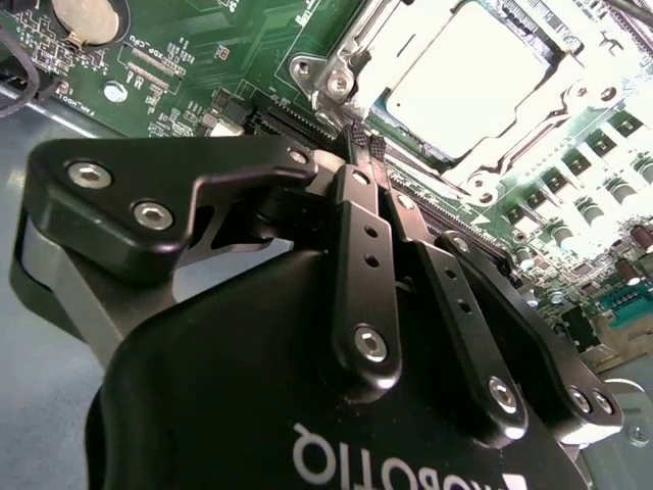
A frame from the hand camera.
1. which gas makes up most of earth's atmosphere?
nitrogen
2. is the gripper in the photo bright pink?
no, it's black
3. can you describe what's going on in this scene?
a black robotic gripper with silver screws is reaching over a green circuit board. there's a metal-framed processor socket near the top, with lots of small electronic parts around it. the board lies beside a plain grey surface.
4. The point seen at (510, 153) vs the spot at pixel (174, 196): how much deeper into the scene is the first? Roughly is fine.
I'd say 7 centimetres.
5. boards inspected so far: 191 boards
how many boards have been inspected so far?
191 boards have been inspected so far.
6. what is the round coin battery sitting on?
the green circuit board
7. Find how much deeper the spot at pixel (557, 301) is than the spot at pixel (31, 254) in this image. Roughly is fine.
It's 14 centimetres deeper.
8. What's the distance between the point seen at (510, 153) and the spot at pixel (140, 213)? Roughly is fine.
~14 centimetres
